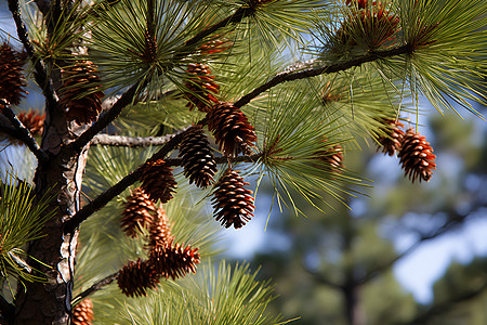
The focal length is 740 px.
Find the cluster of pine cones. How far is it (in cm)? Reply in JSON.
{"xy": [408, 150], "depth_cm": 98.8}
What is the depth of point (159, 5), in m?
0.84
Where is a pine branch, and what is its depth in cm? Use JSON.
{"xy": [320, 70], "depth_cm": 87.4}
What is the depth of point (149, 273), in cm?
102.3
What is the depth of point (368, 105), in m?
1.03
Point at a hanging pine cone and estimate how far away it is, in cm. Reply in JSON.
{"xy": [197, 157], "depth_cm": 84.4}
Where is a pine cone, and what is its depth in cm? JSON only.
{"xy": [81, 92], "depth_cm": 89.3}
